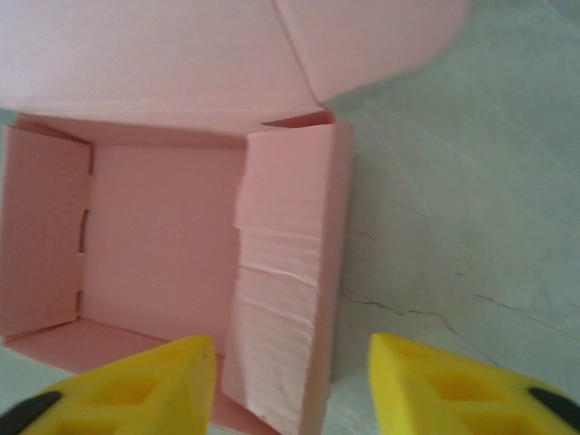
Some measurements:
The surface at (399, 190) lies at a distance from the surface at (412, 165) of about 0.011 m.
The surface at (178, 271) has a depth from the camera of 0.179 m.
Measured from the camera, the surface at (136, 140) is 0.181 m away.
